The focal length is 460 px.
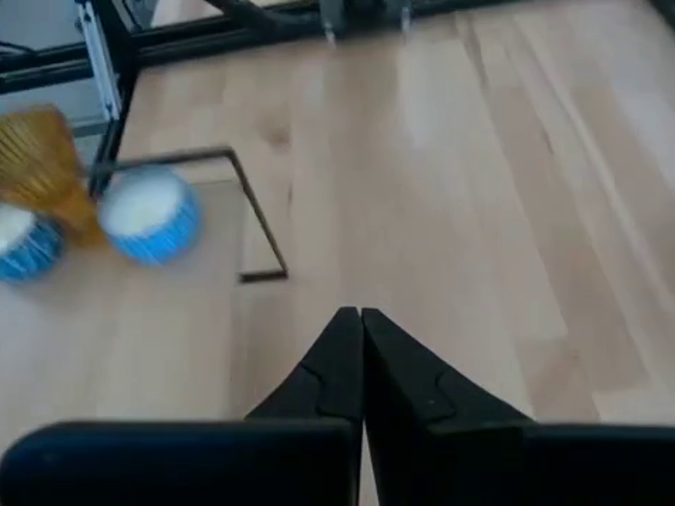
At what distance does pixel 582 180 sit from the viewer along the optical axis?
0.474 meters

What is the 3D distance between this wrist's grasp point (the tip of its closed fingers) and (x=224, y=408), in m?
0.173

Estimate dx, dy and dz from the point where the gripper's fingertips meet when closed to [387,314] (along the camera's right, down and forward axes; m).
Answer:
(0.040, 0.039, 0.316)

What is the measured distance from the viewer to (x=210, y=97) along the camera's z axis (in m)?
0.623

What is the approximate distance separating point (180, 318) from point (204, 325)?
1.7 centimetres

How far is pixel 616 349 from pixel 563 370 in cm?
4.8

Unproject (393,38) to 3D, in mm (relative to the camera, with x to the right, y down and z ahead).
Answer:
(77, -299, 637)

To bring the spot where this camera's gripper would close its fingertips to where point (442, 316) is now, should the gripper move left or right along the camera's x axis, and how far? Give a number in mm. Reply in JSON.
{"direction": "right", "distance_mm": 88}

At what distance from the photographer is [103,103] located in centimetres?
62.1

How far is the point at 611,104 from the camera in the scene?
521 mm

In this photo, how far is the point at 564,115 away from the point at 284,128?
0.326m

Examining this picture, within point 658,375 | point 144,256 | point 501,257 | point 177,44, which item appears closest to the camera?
point 144,256

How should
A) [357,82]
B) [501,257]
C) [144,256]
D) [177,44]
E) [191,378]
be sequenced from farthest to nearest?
[177,44] → [357,82] → [501,257] → [144,256] → [191,378]

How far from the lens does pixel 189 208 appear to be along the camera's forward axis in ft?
0.964

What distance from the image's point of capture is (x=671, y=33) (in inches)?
22.37

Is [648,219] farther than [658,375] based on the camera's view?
Yes

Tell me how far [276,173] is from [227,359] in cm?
30.9

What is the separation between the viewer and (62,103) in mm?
650

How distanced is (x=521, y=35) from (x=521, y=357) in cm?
43.8

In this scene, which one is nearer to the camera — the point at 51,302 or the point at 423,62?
the point at 51,302

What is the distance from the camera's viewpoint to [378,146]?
21.06 inches

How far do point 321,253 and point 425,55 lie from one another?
0.326 metres

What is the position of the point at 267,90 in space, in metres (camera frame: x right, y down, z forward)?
(-0.095, -0.220, 0.614)

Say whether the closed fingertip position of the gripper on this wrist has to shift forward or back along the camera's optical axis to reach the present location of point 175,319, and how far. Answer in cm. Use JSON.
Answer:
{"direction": "forward", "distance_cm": 17.5}

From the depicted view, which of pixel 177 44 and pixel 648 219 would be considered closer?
pixel 648 219

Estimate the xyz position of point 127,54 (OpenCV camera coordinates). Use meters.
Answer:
(-0.311, -0.294, 0.658)

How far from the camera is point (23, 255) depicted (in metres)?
0.293
